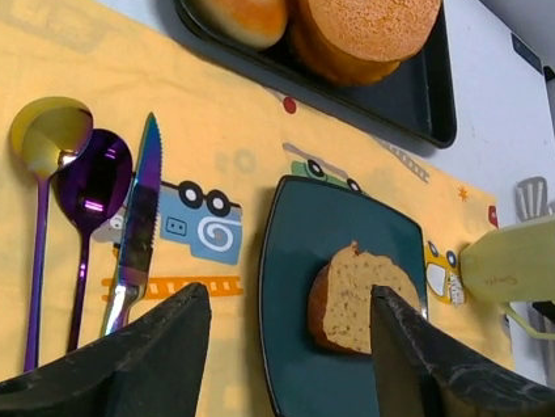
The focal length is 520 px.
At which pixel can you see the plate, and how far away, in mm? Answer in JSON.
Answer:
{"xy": [291, 378], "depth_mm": 331}

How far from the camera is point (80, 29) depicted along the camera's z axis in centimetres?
32.0

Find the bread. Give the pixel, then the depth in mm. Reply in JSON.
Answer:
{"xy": [356, 299], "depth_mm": 369}

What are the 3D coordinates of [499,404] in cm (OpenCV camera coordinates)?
(2.9, 2.5, 6.3)

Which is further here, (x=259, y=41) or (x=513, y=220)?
(x=513, y=220)

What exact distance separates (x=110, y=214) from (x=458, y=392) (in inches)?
9.78

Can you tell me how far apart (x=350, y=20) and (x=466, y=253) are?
0.924 ft

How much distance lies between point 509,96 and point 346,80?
41.3cm

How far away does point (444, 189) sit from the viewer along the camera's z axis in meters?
0.55

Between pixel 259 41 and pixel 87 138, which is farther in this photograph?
pixel 259 41

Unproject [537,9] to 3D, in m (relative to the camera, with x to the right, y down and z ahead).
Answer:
(0.392, -0.298, 0.765)

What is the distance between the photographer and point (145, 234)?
1.020ft

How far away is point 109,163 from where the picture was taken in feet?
0.92

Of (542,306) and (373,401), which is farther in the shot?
(542,306)

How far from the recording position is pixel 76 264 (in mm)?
281

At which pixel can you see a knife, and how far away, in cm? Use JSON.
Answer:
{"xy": [138, 227], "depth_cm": 30.9}

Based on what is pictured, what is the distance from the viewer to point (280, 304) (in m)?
0.34

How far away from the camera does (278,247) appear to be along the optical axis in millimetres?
353

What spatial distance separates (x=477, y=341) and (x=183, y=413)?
47.3 centimetres

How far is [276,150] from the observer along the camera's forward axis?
0.40 m
